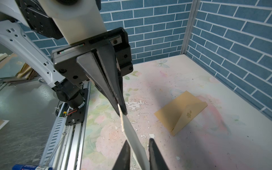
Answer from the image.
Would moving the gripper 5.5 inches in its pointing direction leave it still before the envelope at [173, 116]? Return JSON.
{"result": true}
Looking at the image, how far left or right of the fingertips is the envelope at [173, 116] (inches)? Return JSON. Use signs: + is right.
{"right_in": 6}
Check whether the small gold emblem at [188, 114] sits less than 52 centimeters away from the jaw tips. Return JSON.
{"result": true}
